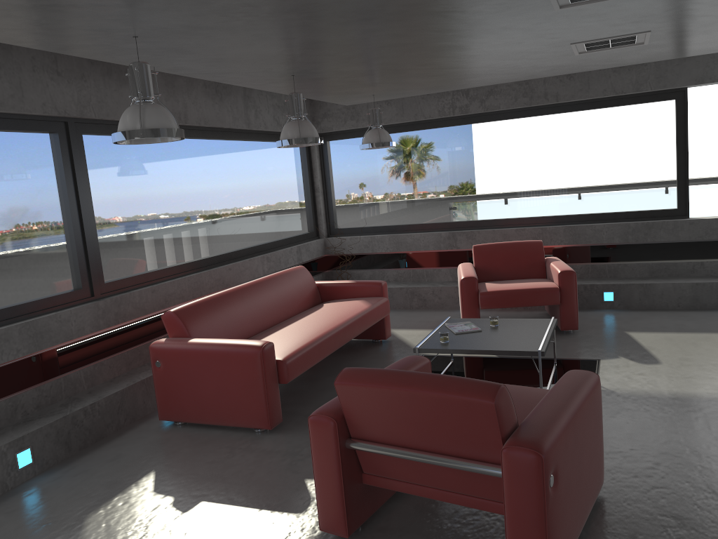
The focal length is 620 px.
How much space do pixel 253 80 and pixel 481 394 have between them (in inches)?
140

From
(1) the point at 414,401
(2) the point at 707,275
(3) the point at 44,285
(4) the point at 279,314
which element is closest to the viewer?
(1) the point at 414,401

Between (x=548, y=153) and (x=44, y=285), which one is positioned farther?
(x=548, y=153)

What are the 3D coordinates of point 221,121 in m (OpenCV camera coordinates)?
(-1.50, -1.60, 6.76)

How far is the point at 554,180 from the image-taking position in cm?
784

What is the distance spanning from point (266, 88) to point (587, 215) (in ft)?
14.3

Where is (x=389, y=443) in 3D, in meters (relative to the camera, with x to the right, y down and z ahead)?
(0.14, 0.81, 2.92)

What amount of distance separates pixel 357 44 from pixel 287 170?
4.38 metres

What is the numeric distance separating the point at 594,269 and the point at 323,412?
5608 millimetres

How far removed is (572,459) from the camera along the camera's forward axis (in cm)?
271

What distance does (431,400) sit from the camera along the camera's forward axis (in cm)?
265

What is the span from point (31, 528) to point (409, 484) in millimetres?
2176

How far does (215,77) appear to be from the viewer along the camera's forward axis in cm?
482

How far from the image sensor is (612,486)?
3.37 meters

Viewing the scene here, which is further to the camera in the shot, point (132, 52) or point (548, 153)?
point (548, 153)

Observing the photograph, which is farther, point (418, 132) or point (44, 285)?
point (418, 132)

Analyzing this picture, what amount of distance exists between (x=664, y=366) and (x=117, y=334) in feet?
15.1

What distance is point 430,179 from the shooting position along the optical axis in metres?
8.45

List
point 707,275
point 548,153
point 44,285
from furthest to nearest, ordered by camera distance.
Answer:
1. point 548,153
2. point 707,275
3. point 44,285

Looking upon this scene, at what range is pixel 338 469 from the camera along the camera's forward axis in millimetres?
2987

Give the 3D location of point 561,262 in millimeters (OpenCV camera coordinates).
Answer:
(2190, -72, 6730)

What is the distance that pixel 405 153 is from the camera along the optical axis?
852 centimetres

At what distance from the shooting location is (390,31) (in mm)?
3815
